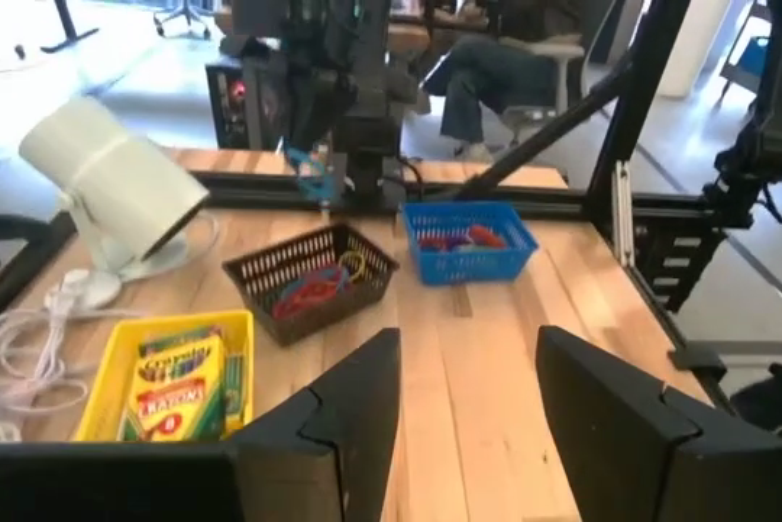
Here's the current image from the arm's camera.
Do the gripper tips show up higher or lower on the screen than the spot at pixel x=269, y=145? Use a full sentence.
The gripper tips are lower in the image.
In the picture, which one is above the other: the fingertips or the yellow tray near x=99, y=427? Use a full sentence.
The fingertips appear above the yellow tray near x=99, y=427 in the picture.
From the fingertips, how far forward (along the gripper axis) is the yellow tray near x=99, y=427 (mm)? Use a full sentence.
Measured along the approach axis, the fingertips are short of the yellow tray near x=99, y=427 by 186mm.
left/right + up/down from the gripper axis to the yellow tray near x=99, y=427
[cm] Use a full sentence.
In the tool frame, pointing the fingers straight at the yellow tray near x=99, y=427 calls for a shift of 25.9cm to the left and 17.6cm down.
